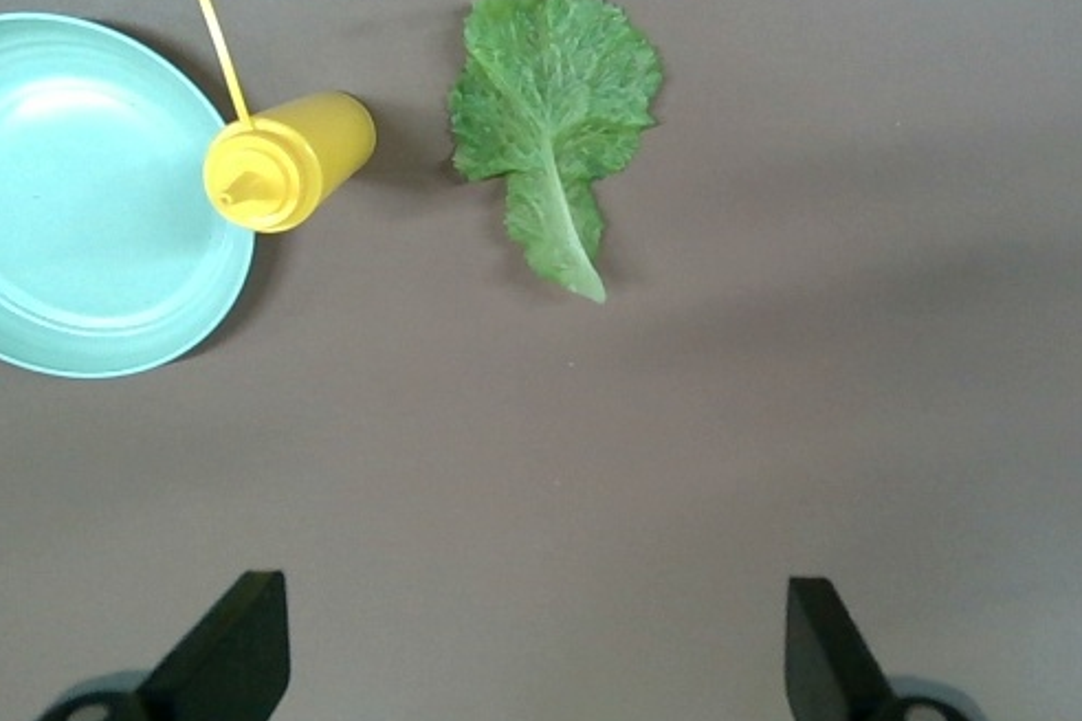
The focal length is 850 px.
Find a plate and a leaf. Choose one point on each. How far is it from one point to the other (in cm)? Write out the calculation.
Plate: pixel (60, 238), depth ≈ 47.7 cm
Leaf: pixel (555, 91), depth ≈ 46.5 cm
Offset across the image ≈ 29.2 cm
Depth offset = 47.7 - 46.5 = 1.2 cm
Total distance = √(offset across the image² + depth offset²) = √(29.2² + 1.2²) = 29.2 cm
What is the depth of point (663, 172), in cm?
50.1
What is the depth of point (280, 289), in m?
0.502
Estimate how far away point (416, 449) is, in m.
0.538
